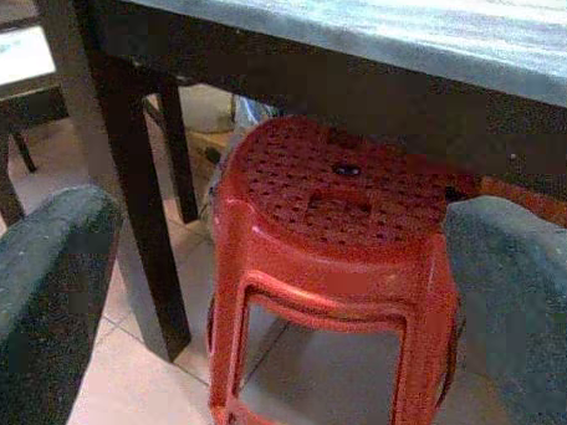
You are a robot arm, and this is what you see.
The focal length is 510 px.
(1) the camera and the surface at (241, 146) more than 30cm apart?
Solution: Yes
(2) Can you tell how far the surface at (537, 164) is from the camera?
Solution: Roughly 27.6cm from the viewpoint.
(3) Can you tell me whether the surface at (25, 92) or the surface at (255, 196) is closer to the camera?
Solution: The surface at (255, 196), I think.
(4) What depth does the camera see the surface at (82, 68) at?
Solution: About 48.5cm.
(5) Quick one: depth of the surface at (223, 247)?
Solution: That's 55.8cm.
